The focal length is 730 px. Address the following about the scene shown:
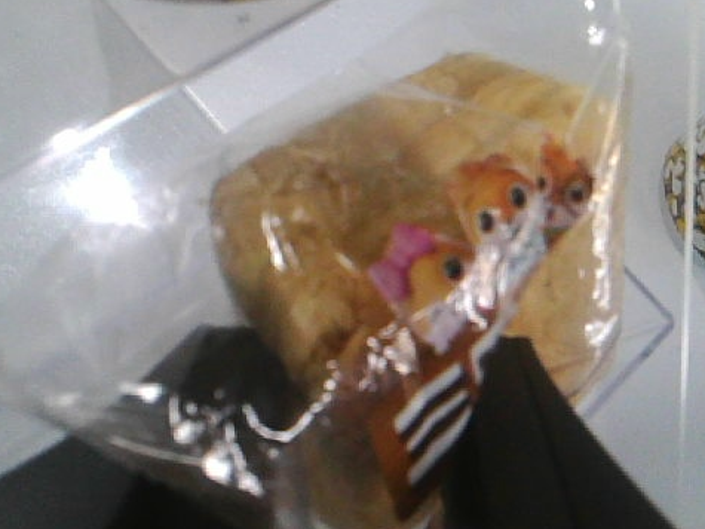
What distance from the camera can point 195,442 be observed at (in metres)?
0.086

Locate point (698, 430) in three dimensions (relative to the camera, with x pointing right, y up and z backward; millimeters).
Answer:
(144, -68, -307)

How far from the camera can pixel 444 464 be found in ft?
0.321

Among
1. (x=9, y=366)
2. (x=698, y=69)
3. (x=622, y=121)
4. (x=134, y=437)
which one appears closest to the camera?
(x=134, y=437)

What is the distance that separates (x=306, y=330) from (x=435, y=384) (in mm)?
18

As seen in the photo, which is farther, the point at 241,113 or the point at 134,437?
the point at 241,113

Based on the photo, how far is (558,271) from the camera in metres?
0.125

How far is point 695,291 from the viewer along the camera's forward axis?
0.330 m

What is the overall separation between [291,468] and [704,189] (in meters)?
0.283

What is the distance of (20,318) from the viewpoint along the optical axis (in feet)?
0.846

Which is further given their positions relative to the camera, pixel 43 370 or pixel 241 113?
pixel 241 113

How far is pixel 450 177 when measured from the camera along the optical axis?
4.17 inches

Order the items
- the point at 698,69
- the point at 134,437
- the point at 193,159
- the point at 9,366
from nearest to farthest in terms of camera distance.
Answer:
the point at 134,437, the point at 9,366, the point at 193,159, the point at 698,69

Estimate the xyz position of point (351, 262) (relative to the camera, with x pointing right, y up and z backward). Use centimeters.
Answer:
(0.0, 0.0, -9.6)

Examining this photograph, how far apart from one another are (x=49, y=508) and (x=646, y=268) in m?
0.302

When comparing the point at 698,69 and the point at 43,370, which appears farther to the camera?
the point at 698,69

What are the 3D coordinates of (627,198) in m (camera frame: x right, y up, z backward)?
(0.129, 0.031, -0.339)

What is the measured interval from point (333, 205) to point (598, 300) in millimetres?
62

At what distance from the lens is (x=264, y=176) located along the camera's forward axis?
111 mm

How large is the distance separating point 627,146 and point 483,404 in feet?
0.930

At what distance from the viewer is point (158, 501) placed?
0.083 m

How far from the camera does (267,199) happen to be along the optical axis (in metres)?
0.106

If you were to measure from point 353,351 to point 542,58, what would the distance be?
0.305 meters
